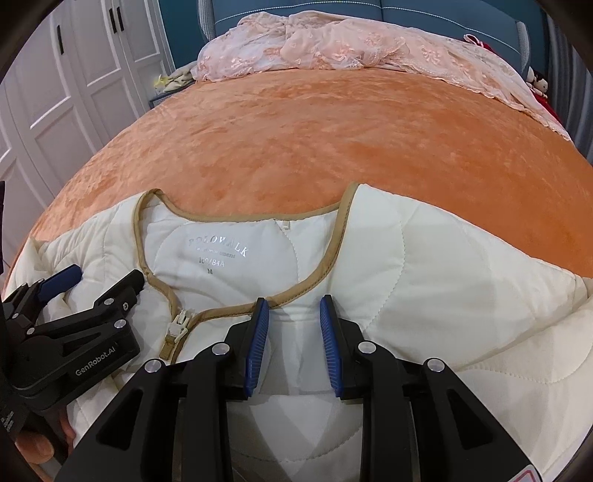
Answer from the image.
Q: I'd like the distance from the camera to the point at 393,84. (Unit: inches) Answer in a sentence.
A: The point at 393,84 has a depth from the camera of 15.0 inches.
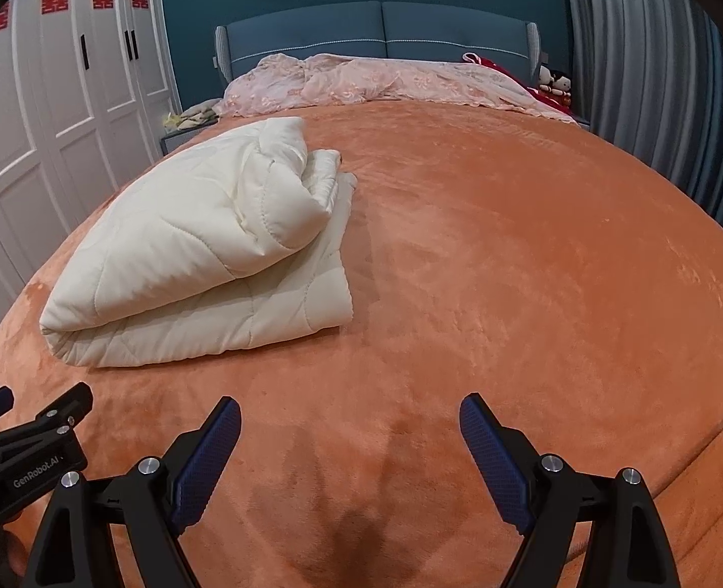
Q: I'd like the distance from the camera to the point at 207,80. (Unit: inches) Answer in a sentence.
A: The point at 207,80 has a depth from the camera of 58.7 inches.
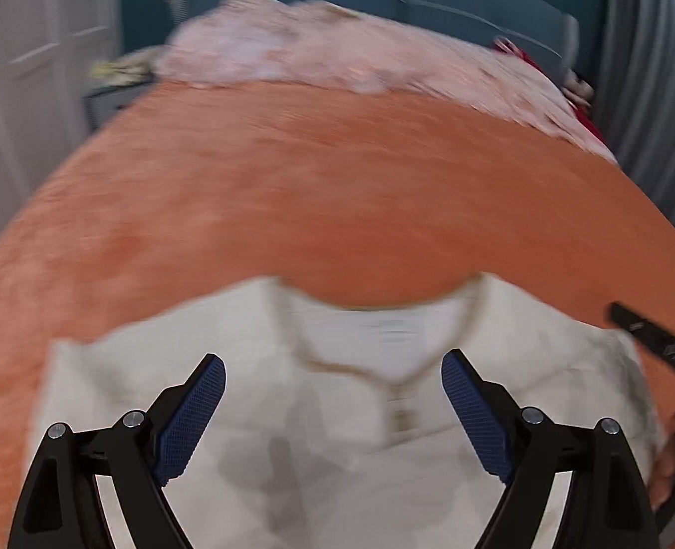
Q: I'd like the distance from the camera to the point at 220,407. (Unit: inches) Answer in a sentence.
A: The point at 220,407 has a depth from the camera of 6.1 inches.
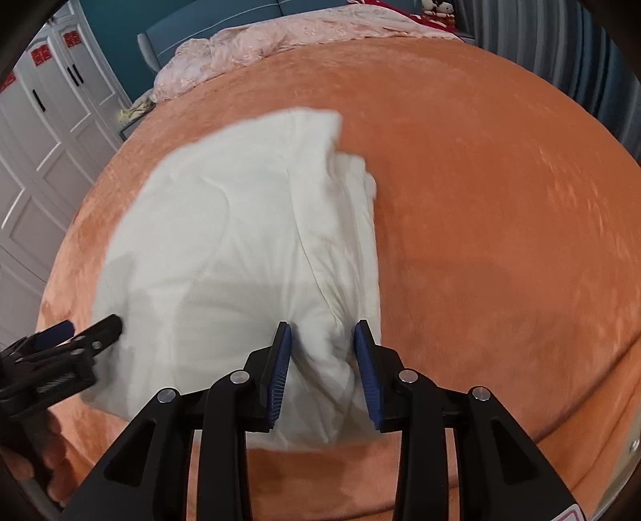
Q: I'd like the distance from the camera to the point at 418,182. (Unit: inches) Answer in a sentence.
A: The point at 418,182 has a depth from the camera of 9.1 inches.
